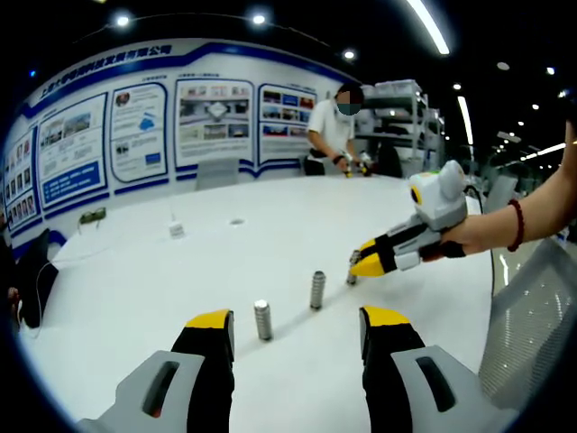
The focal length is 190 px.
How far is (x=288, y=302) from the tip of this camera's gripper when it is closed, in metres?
0.14

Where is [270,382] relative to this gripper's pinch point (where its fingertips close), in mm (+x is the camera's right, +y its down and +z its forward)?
(-26, 95, 18)

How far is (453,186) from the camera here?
0.513ft

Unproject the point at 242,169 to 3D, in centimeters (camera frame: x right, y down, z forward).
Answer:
(-61.5, -63.6, 223.2)

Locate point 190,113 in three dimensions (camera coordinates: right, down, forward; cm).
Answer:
(-110.8, -116.6, 161.2)

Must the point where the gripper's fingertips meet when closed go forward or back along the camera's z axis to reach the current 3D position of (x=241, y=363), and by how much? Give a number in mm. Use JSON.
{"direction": "forward", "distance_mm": 35}

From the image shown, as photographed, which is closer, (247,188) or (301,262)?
(301,262)

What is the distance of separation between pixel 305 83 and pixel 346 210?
257.9cm

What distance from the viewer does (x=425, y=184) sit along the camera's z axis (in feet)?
0.59

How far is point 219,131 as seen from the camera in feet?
6.21

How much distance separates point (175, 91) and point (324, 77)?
223.0 centimetres

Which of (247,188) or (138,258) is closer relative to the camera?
(138,258)

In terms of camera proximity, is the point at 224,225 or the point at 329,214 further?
the point at 329,214

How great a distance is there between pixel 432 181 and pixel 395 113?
3.88 m

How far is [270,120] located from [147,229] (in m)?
2.20

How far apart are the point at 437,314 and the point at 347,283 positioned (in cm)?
15.4

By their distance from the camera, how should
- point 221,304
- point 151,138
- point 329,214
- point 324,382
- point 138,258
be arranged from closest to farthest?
point 324,382, point 221,304, point 138,258, point 329,214, point 151,138

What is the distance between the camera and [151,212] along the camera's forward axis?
612 millimetres

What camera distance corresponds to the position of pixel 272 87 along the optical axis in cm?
204.1

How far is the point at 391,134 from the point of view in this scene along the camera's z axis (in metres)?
1.97

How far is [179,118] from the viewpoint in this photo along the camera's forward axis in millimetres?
1562

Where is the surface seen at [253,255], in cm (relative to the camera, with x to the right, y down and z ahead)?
(-7.6, 6.7, 35.9)

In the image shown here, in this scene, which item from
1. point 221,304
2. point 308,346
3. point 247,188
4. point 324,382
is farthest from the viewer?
point 247,188

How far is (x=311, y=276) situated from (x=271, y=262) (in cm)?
8.0

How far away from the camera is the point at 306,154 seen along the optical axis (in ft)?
8.91

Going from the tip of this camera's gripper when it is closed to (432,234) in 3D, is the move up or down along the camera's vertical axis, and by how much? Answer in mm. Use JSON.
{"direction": "up", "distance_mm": 42}

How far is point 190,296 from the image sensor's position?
240mm
